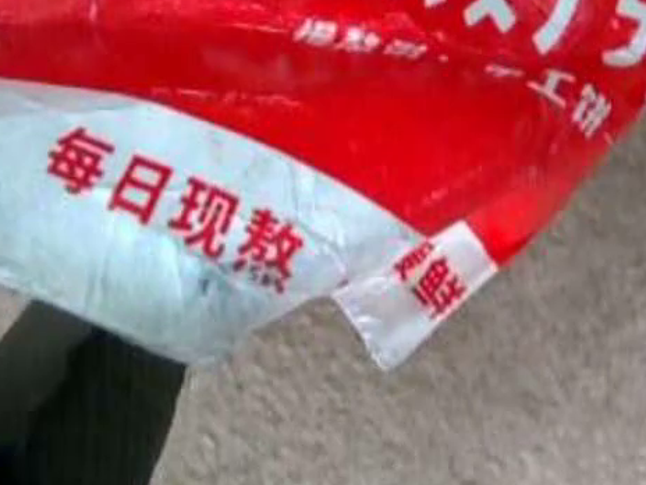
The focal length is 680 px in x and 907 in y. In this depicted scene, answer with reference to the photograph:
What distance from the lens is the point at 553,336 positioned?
14.6cm

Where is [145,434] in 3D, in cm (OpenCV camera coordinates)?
(-2.4, 2.0, 10.3)

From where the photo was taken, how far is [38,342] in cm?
9.1

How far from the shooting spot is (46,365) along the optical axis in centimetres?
8.8

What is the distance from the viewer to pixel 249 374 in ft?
0.564

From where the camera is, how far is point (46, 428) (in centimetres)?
8.3

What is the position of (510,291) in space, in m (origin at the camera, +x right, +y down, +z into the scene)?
(0.042, 0.008, 0.146)

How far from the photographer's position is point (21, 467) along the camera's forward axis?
0.079m

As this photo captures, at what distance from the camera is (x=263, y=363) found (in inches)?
6.71

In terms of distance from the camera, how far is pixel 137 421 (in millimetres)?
100

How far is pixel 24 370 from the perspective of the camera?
0.088m
